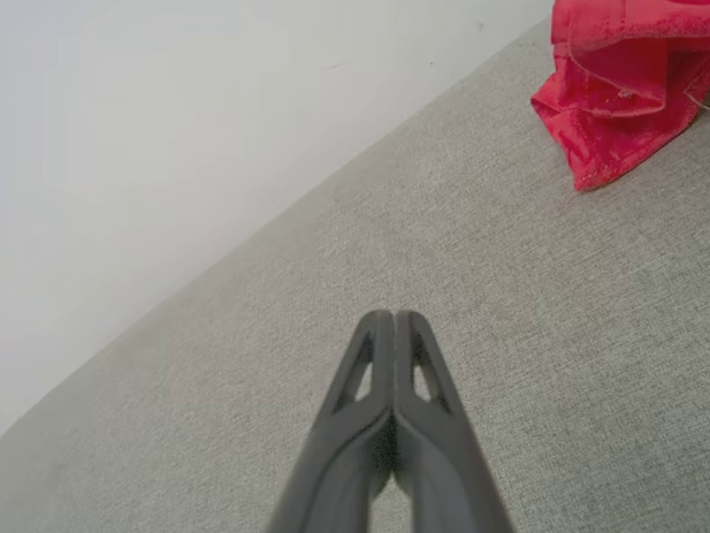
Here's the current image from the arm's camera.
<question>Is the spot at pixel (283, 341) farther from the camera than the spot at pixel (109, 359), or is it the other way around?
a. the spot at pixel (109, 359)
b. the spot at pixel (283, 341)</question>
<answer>a.</answer>
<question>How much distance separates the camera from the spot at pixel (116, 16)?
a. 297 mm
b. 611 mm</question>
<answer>b.</answer>
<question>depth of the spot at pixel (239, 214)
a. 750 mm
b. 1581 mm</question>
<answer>a.</answer>
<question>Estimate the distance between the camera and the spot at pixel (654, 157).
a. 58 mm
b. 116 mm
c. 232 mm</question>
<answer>c.</answer>
